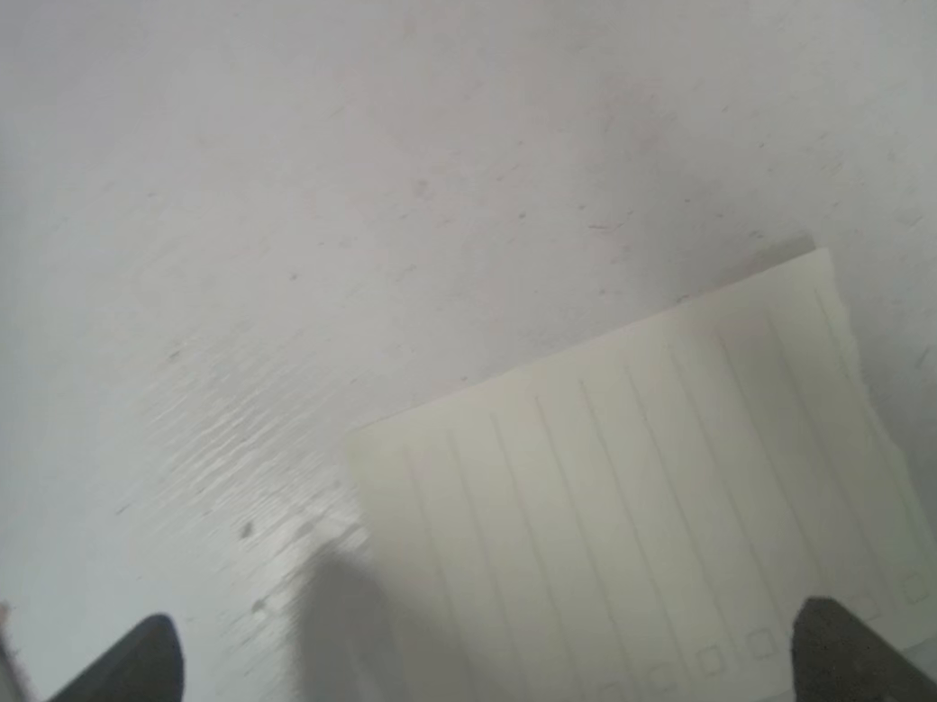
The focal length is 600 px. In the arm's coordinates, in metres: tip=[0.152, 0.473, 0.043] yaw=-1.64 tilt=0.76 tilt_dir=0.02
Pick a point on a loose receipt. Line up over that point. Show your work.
Loose receipt: at (643, 498)
Where the gripper would land: (480, 607)
Error right in the picture ≈ 0.034 m
Error up in the picture ≈ 0.020 m
Picture right, in the arm's axes = (cos(yaw), sin(yaw)) = (cos(-1.64), sin(-1.64)) = (-0.069, -0.998)
Picture up, in the arm's axes = (-sin(yaw), cos(yaw)) = (0.998, -0.069)
Move = error right × picture right + error up × picture up = 0.034 × (-0.069, -0.998) + 0.020 × (0.998, -0.069) = (0.018, -0.035) m
Goal = tip + move = (0.152, 0.473) + (0.018, -0.035) = (0.170, 0.438) m
Distance to move = √(0.018² + (-0.035)²) = 0.039 m
Lined up before moving (within 0.02 m)? 0.039 ≥ 0.02, so no
